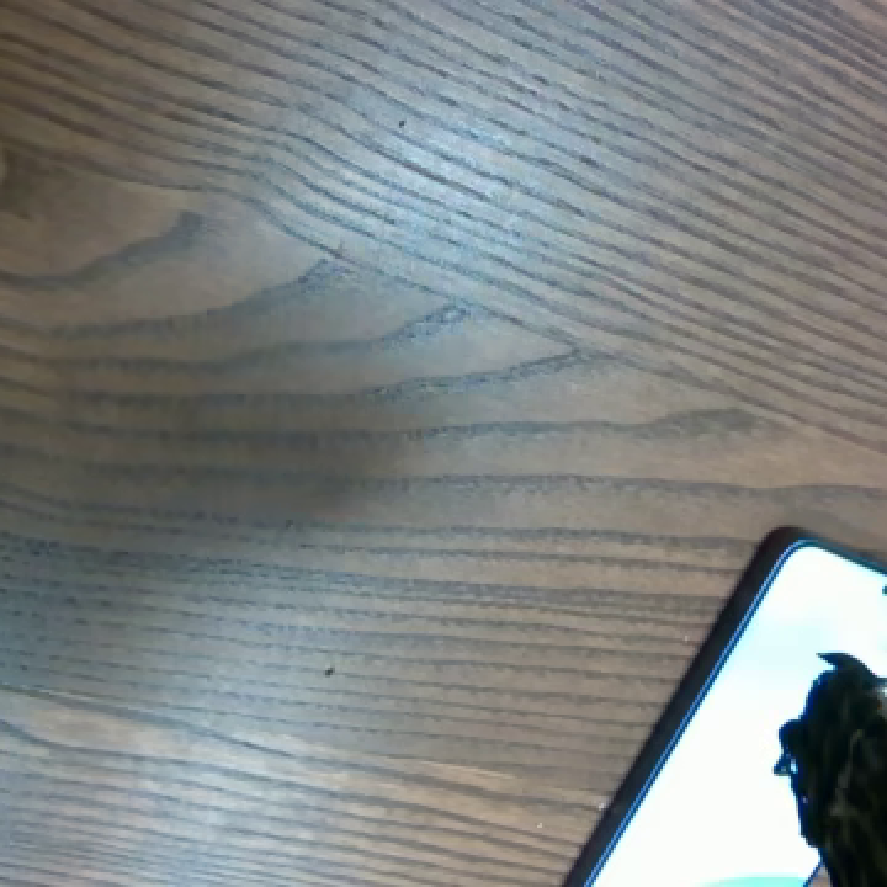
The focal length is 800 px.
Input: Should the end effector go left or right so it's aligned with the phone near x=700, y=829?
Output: Right
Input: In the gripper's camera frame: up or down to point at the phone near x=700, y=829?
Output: Down
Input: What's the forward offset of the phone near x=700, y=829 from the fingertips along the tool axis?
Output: Approx. 3.7 inches
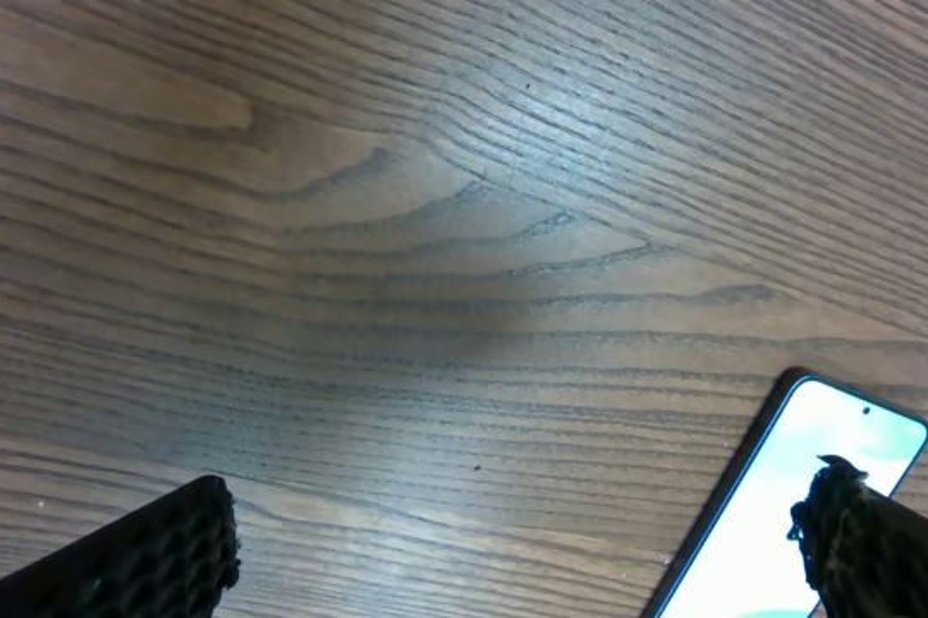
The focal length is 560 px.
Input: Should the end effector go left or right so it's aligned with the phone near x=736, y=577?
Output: Right
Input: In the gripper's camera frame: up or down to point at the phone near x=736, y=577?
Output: Down
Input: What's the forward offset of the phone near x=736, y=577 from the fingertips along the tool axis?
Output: Approx. 3.7 inches
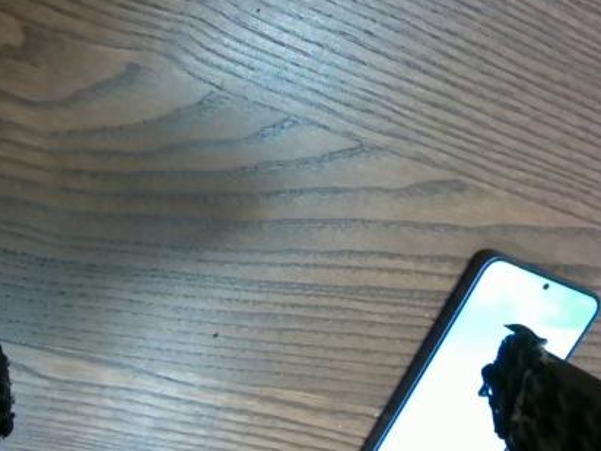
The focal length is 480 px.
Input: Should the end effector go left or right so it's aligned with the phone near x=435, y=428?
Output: Right
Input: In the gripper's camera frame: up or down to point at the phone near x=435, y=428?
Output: Down
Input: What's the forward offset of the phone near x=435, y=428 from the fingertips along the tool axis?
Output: Approx. 3.7 inches
